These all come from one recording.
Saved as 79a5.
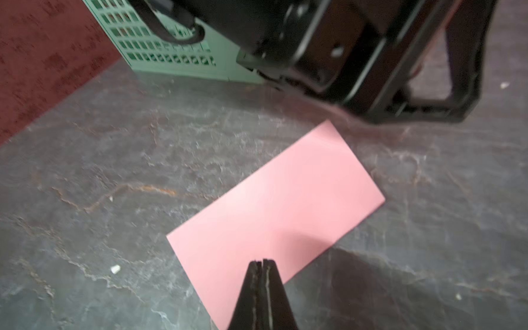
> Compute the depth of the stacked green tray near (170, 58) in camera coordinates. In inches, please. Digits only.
12.9
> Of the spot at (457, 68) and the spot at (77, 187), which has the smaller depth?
spot at (457, 68)
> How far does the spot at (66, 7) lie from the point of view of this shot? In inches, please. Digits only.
17.0
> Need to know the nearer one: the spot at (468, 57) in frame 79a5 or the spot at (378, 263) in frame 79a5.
spot at (468, 57) in frame 79a5
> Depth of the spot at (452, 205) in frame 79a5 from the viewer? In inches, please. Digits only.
5.9
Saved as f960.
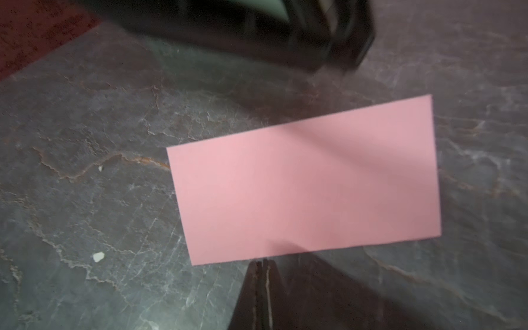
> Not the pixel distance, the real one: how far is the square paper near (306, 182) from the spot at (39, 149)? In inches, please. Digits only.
11.3
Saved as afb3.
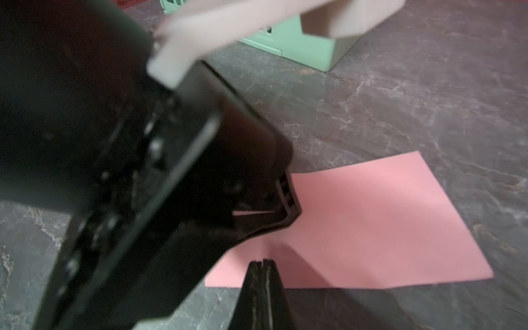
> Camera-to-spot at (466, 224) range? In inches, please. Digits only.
5.2
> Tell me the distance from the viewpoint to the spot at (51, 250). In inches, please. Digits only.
5.2
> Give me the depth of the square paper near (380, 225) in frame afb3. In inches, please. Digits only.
5.2
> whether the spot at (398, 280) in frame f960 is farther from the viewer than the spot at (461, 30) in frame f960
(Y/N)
N
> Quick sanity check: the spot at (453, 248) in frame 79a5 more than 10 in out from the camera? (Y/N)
N
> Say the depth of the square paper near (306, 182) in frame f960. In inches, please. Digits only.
4.5
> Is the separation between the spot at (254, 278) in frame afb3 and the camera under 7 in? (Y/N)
Y
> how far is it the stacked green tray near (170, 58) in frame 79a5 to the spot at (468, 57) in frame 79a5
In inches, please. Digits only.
14.5
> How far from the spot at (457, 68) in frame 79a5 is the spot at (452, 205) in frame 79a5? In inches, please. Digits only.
4.1
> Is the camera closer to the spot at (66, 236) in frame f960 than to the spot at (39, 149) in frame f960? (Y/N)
Y
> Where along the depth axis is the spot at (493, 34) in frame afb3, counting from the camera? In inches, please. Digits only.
10.0
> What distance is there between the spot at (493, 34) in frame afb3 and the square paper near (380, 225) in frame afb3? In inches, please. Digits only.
12.4
